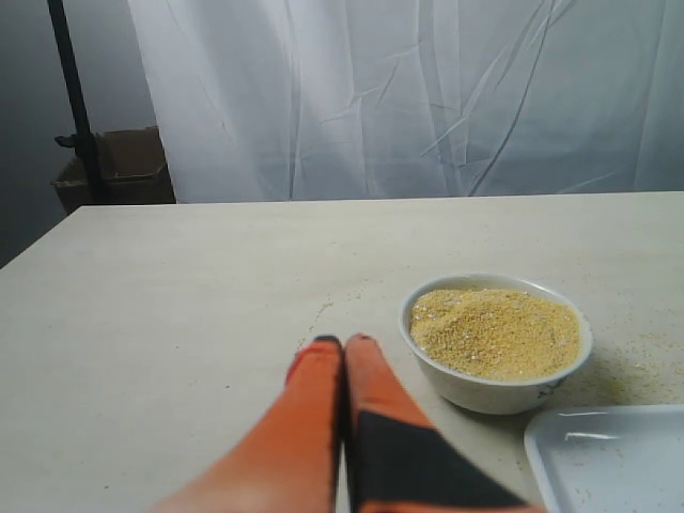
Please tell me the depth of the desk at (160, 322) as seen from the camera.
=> 20.1 inches
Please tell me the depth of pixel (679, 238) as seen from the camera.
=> 23.0 inches
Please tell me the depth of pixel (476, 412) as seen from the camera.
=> 14.5 inches
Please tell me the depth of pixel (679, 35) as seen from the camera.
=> 28.4 inches
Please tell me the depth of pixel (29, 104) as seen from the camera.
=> 45.3 inches
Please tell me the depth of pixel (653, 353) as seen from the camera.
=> 16.6 inches
